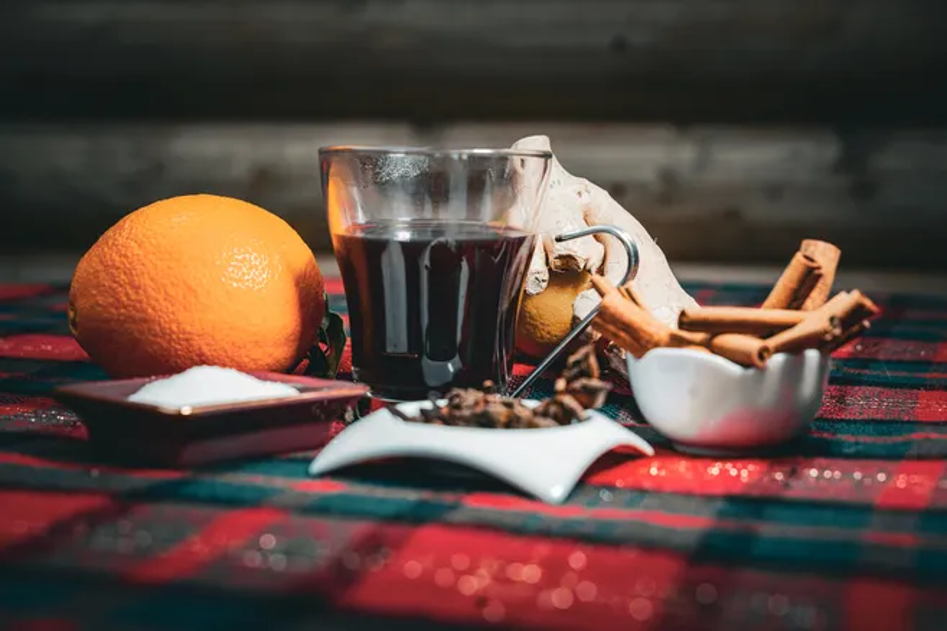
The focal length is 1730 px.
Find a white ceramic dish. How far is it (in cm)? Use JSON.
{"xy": [485, 447], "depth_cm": 53.1}
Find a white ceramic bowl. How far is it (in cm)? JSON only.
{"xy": [727, 398], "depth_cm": 56.6}
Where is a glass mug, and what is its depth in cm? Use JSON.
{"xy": [437, 262], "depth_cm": 63.8}
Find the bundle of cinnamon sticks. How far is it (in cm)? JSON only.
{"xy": [748, 326], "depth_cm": 58.0}
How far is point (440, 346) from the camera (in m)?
0.644
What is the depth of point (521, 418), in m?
0.552
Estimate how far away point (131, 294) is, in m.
0.631
